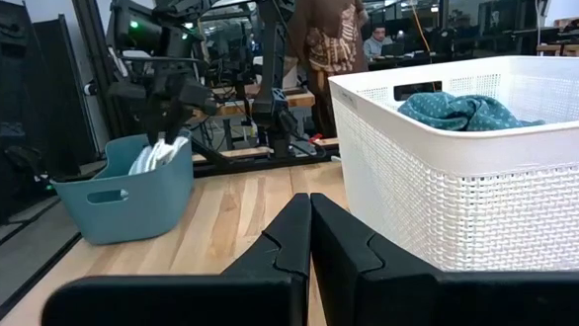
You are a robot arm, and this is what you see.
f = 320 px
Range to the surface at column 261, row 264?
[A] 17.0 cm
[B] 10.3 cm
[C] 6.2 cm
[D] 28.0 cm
[C] 6.2 cm
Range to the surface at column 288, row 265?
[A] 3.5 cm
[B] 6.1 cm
[B] 6.1 cm
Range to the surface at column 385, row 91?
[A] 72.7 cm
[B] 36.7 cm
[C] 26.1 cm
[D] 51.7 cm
[D] 51.7 cm
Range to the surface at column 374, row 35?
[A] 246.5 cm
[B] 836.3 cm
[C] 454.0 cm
[C] 454.0 cm
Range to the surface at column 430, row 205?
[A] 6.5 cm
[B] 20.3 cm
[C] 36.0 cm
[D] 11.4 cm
[B] 20.3 cm
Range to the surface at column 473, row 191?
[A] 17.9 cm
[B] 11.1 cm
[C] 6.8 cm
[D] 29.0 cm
[A] 17.9 cm
